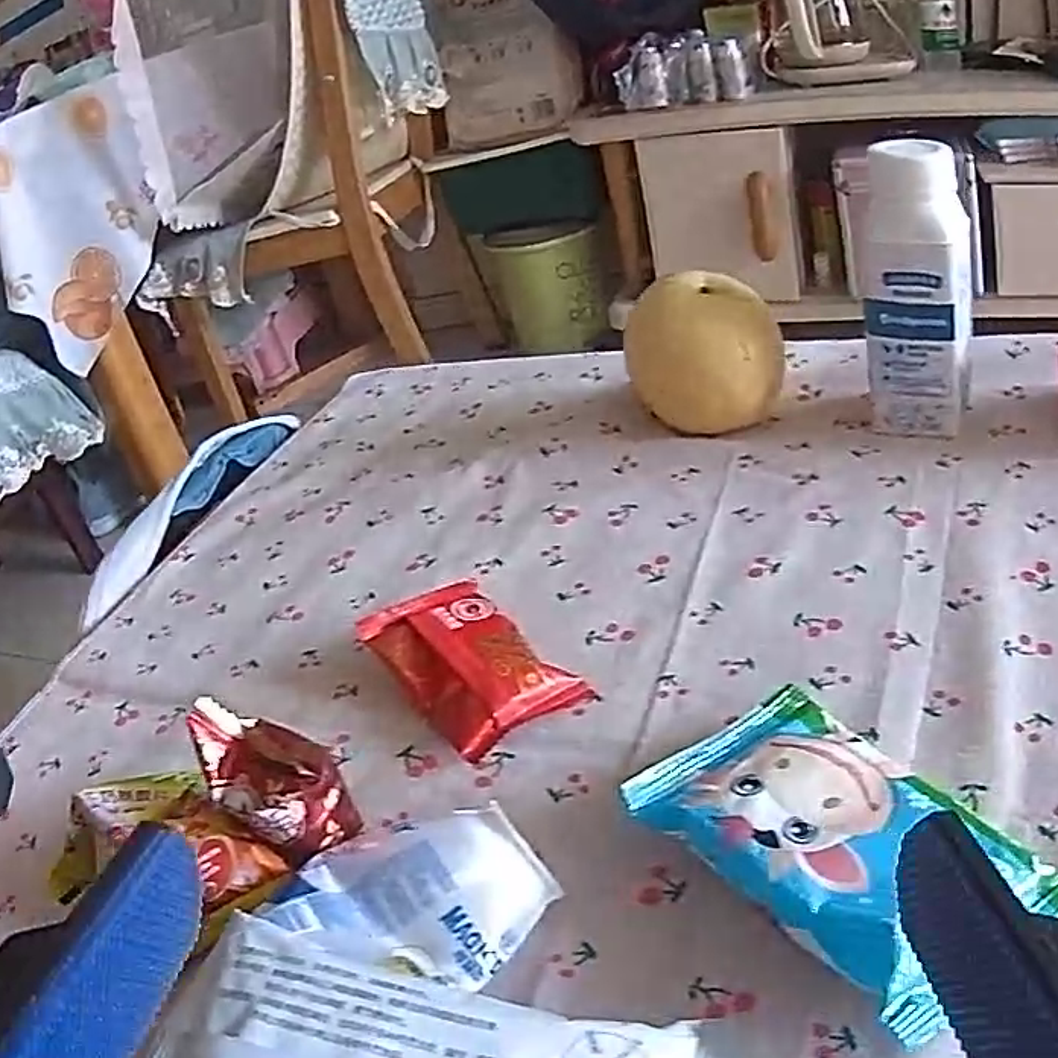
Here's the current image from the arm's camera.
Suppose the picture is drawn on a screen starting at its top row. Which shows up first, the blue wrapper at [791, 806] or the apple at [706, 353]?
the apple
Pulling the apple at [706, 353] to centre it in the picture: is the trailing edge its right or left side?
right
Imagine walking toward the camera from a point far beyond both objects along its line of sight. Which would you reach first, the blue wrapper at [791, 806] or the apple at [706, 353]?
the apple
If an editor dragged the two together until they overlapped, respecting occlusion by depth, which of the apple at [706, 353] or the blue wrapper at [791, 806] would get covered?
the apple
